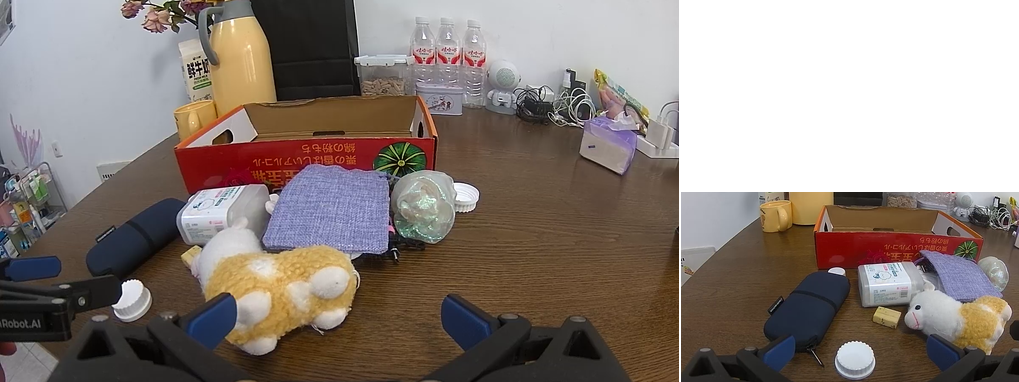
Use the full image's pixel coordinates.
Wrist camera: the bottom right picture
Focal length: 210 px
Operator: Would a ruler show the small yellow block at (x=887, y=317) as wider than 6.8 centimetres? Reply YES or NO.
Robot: NO
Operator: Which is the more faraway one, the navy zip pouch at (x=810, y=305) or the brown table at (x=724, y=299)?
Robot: the brown table
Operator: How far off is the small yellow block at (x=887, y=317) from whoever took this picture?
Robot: 0.249 metres
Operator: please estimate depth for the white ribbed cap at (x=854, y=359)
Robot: 0.192 metres
